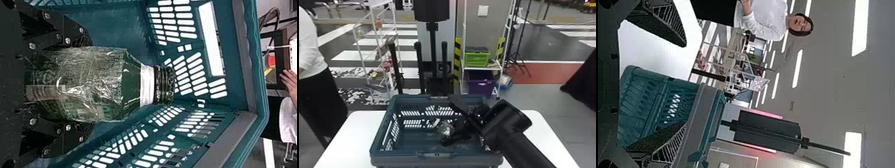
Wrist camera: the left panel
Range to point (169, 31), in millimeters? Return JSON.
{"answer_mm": 357}
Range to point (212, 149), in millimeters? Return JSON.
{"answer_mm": 218}
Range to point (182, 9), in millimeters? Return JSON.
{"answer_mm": 312}
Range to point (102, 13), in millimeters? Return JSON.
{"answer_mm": 327}
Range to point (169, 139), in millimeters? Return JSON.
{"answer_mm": 277}
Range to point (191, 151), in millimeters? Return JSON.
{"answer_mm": 234}
